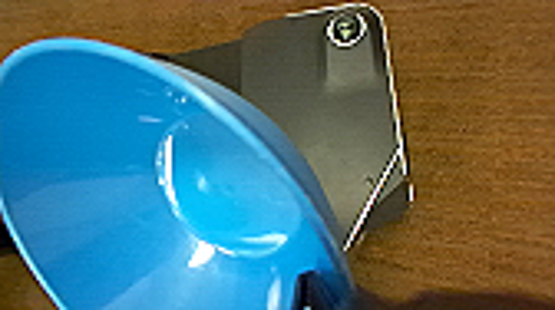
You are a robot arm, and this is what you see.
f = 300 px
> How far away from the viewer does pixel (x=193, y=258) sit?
19.0 cm
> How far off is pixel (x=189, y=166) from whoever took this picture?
17.9 cm
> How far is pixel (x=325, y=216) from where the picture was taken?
9.6 cm
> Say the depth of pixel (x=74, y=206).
16.5 cm
